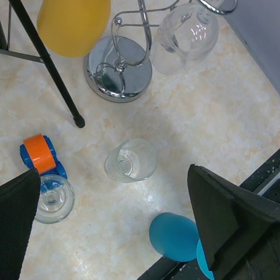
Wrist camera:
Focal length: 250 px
lateral move to align with the blue-and-orange toy at [40, 154]: Left 120 mm.
axial distance tip to the blue-and-orange toy at [40, 154]: 155 mm.
